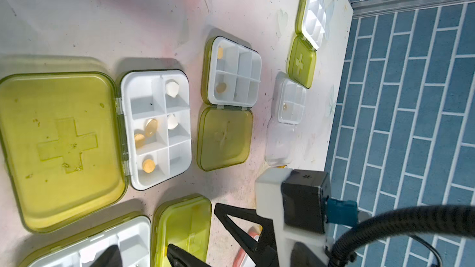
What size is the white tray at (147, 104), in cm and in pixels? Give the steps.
Physical span ≈ 9.3 cm
Opposite edges: (153, 71), (159, 183)
Span in the image = √((159 - 153)² + (183 - 71)²) = 112 px
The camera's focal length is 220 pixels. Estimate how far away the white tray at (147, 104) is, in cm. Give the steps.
Depth = focal length × physical span / span in the image = 220 × 9.3 / 112 = 18.3 cm
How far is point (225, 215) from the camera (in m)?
0.263
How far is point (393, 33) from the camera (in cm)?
59.7
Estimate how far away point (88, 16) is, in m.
0.150
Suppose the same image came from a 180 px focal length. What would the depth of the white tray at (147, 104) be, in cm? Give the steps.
Depth = focal length × physical span / span in the image = 180 × 9.3 / 112 = 14.9 cm
